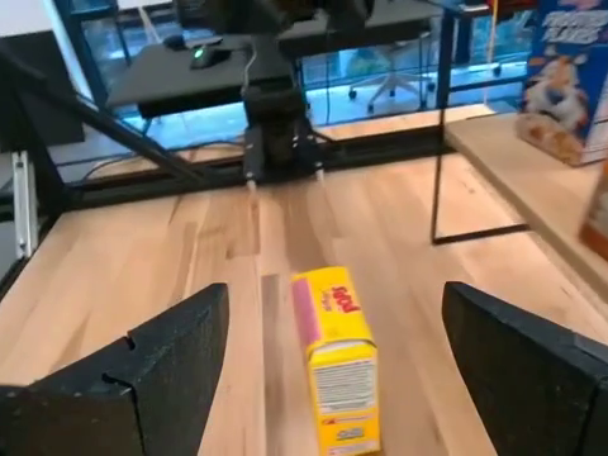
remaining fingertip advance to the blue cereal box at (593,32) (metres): 0.20
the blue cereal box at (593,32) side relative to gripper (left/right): right
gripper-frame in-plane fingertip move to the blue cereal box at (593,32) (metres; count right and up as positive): 0.18, 0.08
